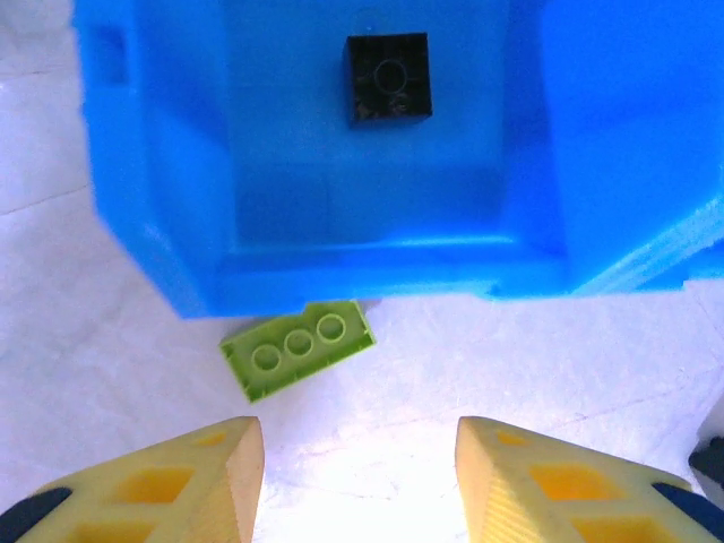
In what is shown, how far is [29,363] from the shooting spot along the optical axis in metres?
0.195

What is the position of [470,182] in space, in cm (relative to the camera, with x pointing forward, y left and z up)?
(20.9, -5.4, 4.2)

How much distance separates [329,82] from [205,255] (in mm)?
103

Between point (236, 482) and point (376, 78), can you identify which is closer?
point (236, 482)

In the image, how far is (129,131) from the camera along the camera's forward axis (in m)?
0.087

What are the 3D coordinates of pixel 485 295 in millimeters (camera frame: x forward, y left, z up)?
(168, -49, -9)

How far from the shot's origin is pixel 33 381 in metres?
0.197

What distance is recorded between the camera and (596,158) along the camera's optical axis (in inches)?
5.76

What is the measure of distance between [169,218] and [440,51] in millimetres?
154

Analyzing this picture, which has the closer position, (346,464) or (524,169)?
(524,169)

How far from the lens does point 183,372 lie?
20.6cm

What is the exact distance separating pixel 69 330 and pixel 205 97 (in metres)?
0.123

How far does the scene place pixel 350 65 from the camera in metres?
0.175

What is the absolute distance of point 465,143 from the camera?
206 mm

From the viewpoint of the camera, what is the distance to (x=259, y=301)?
0.151 m

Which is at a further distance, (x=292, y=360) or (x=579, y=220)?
(x=292, y=360)

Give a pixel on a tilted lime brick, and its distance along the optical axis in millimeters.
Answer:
(296, 348), 203 millimeters

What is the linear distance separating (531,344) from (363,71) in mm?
156
